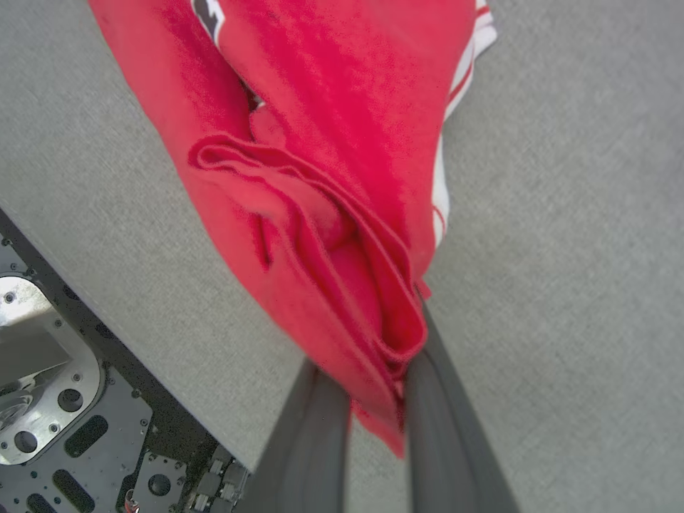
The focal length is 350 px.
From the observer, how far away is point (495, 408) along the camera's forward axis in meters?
0.18

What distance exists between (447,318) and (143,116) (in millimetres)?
188

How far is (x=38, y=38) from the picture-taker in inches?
7.41

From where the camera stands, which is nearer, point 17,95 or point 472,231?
point 472,231

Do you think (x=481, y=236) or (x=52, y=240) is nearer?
(x=481, y=236)

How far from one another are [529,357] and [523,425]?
1.47 inches

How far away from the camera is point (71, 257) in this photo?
0.659 feet

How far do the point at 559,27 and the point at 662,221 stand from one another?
0.393 feet

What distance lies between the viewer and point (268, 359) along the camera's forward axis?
184 mm

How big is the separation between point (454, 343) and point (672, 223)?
0.456 feet

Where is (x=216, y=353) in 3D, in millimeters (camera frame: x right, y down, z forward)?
(-67, 52, 191)

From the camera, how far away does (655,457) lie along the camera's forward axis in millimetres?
172

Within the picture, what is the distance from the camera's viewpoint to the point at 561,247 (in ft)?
0.56

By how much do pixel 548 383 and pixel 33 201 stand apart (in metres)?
0.30

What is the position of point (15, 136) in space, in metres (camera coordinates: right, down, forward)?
(-0.180, -0.066, 0.196)

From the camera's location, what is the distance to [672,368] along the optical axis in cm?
17.2

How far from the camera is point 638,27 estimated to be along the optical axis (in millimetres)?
172

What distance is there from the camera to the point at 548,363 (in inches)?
6.82

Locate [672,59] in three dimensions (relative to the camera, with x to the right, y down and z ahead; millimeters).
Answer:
(188, -113, 172)

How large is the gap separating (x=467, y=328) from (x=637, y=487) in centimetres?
13.5

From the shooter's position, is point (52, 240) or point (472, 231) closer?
point (472, 231)
